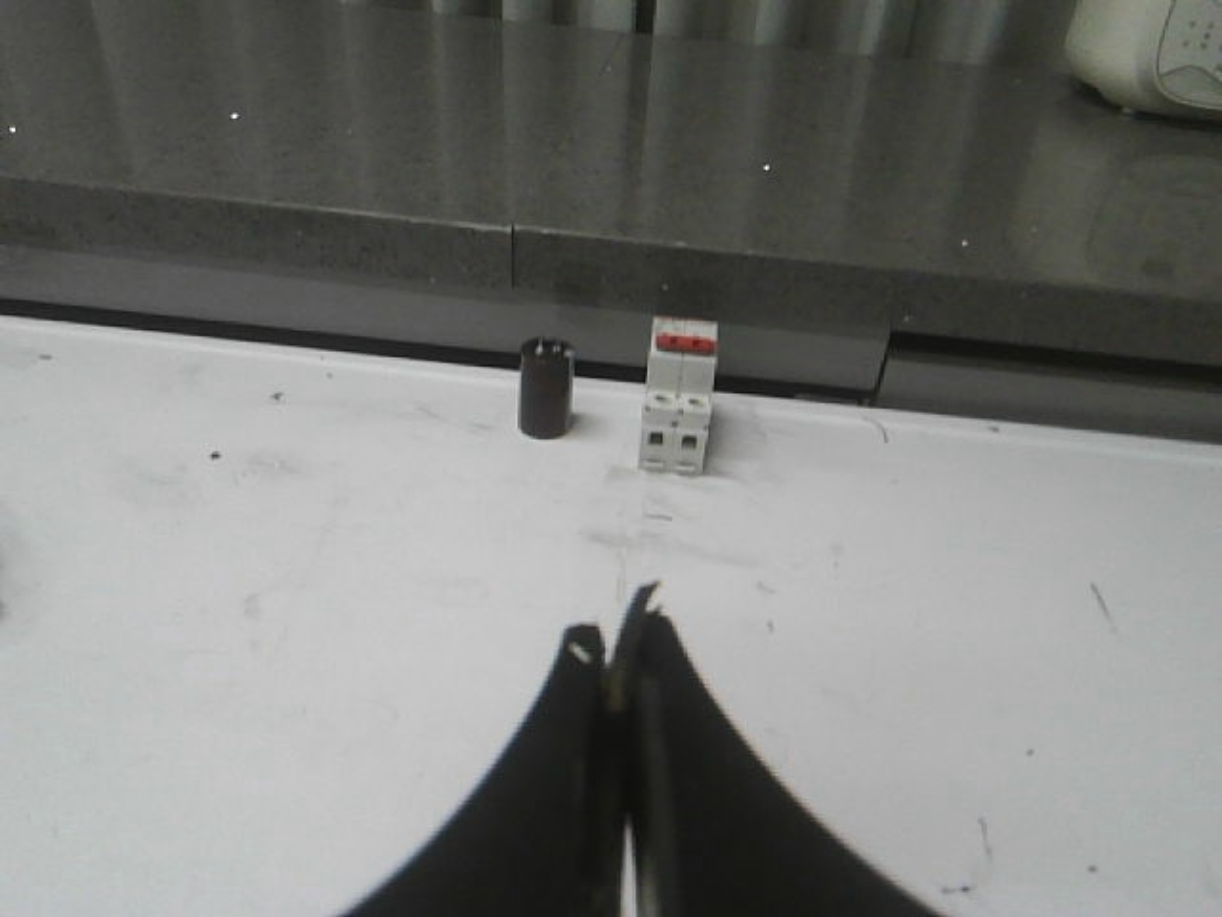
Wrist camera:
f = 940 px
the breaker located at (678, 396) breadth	1.4 inches
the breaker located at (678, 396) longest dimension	3.3 inches
